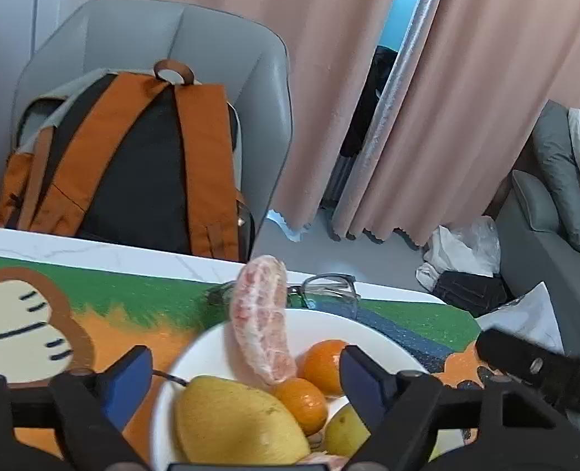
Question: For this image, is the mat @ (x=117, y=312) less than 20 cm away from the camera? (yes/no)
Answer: No.

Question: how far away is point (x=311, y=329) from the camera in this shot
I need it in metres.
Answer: The depth is 0.295 m.

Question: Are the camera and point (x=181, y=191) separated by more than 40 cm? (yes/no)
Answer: Yes.

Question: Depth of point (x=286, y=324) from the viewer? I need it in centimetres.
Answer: Somewhere near 28.6 cm.

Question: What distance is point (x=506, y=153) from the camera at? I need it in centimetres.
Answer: 170.9 cm, roughly.

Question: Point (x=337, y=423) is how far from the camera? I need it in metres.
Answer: The camera is 0.221 m from point (x=337, y=423).

